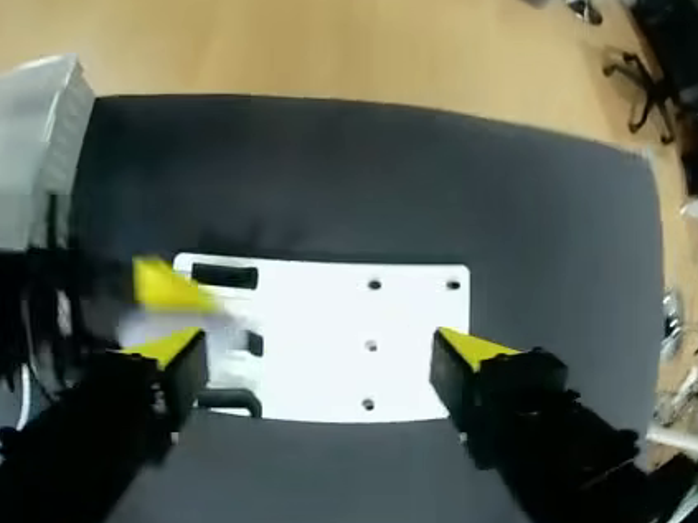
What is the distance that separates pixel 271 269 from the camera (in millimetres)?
330

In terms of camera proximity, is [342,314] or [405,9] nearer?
[342,314]

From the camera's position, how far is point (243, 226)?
1.111 feet

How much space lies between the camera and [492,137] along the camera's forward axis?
0.371 meters

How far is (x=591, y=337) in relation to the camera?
0.357m

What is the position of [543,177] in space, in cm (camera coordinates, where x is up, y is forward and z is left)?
(9.5, 37.2, -24.0)

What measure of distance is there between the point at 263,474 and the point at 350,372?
0.499 feet

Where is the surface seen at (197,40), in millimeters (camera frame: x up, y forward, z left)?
(891, 1125, 627)

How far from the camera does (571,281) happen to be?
36.1 centimetres

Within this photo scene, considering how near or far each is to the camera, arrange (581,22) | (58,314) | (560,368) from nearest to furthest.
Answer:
(560,368), (58,314), (581,22)

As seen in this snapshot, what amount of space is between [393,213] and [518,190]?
6.15 inches

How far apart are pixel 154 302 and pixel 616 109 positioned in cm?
196.2

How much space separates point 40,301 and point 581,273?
506 millimetres

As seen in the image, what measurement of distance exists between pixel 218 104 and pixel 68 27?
1.808 m

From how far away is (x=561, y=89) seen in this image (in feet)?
4.030

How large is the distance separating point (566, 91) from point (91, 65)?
2194mm

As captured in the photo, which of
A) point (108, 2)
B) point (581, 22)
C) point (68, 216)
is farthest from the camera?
point (581, 22)

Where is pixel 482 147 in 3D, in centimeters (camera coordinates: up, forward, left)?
(12.7, 36.8, -15.6)

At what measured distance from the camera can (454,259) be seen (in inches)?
13.85

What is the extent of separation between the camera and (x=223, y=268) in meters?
0.304

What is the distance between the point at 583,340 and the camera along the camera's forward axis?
35.5 centimetres

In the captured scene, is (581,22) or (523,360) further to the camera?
(581,22)
